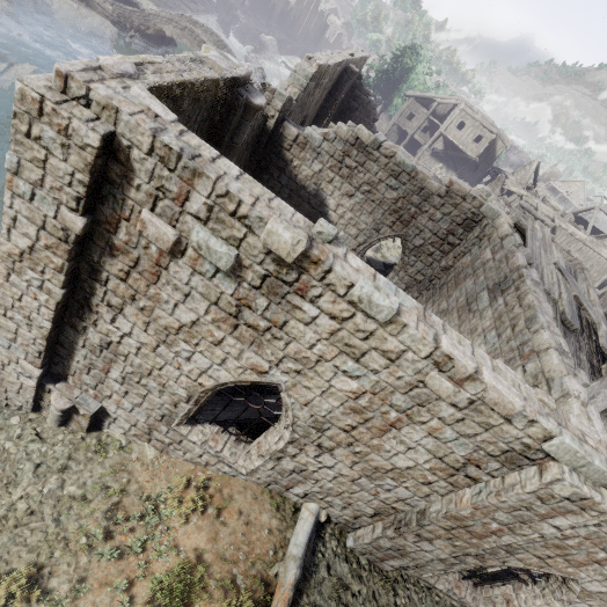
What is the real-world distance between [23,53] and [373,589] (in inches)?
1441

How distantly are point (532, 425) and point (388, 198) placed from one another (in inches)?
405

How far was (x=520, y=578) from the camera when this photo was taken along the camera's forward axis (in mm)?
9114

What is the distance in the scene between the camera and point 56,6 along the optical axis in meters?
31.2

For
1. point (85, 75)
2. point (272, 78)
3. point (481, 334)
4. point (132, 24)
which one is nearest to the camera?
point (85, 75)

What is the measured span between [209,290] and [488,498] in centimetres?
615

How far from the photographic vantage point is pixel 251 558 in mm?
7962

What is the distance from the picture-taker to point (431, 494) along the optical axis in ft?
25.0

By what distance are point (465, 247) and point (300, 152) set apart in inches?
286

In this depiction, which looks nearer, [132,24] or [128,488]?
[128,488]

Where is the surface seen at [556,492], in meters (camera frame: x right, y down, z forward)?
(4.10, 3.05, 6.03)

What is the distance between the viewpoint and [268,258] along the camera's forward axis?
553 cm

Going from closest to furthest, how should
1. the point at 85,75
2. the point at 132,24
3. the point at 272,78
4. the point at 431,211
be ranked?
the point at 85,75 < the point at 431,211 < the point at 132,24 < the point at 272,78

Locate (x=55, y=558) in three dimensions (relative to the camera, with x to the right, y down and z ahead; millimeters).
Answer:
(-4923, 5051, 7568)

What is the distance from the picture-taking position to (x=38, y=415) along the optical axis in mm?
9890

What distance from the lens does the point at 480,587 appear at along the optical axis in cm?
1001

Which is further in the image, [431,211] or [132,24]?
[132,24]

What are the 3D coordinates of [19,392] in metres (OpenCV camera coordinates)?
(-7.09, 2.19, 9.42)

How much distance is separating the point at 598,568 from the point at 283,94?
15188 millimetres

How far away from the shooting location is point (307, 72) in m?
14.9

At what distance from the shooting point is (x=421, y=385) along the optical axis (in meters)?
5.99

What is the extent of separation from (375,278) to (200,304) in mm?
3027

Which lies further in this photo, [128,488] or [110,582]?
[128,488]
